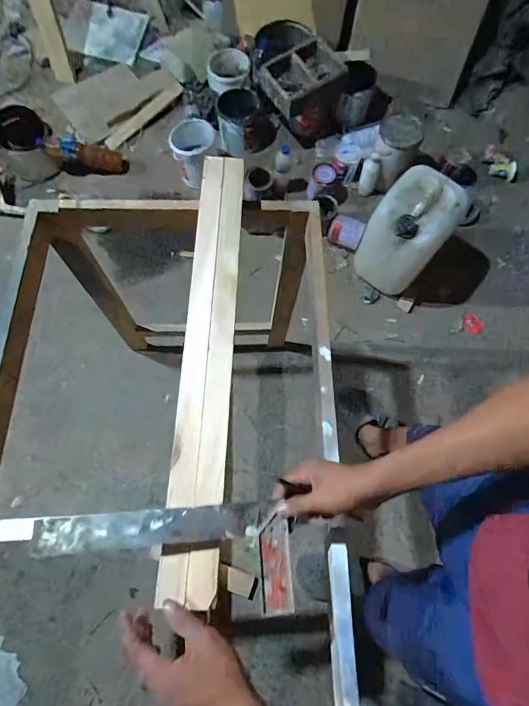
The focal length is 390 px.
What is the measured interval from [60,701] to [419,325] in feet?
5.471

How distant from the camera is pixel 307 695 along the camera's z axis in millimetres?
1112

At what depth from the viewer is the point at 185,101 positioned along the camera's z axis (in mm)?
1913

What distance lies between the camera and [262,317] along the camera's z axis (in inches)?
65.76

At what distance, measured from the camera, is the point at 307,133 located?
6.100 feet

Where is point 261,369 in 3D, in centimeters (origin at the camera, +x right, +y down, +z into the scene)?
(-1.0, 6.2, 143.8)

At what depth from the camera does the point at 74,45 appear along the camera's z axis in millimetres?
2156

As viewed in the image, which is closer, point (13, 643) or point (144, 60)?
point (13, 643)

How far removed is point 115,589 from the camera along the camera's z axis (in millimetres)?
1176

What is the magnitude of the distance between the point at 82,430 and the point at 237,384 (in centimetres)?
60.3

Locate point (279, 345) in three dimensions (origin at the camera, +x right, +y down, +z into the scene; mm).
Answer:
(57, -27, 1453)

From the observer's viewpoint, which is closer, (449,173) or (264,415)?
(264,415)

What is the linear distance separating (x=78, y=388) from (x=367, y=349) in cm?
111.1

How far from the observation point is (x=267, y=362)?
144.3 centimetres

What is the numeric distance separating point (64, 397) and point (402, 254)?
129.9 cm

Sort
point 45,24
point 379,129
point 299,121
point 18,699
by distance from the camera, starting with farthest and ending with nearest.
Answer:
point 45,24
point 299,121
point 379,129
point 18,699

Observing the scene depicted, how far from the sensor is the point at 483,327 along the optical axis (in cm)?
154.1

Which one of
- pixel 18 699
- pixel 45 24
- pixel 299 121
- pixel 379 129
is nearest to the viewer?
pixel 18 699

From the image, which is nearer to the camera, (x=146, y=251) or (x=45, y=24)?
(x=146, y=251)

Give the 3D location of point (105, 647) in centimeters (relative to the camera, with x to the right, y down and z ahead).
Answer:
(-47.0, 86.8, 114.3)

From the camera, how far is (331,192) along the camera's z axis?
5.555 feet

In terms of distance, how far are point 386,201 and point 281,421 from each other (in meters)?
0.842

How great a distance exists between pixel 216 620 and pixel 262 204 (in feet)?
3.832
